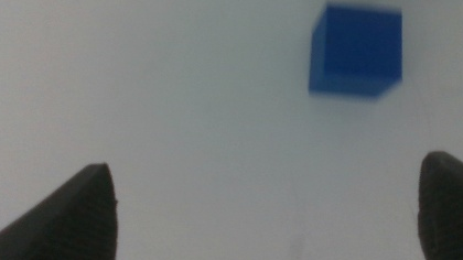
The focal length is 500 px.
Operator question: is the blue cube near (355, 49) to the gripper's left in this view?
No
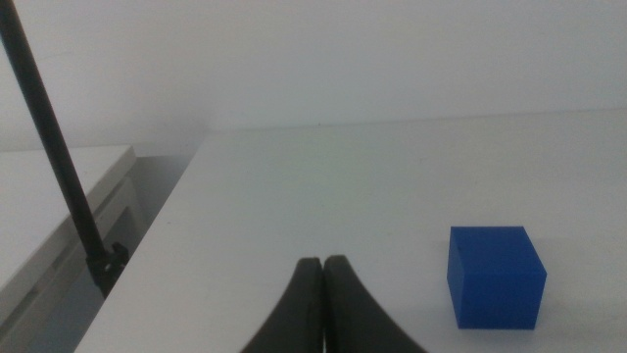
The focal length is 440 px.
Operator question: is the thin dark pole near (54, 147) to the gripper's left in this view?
Yes
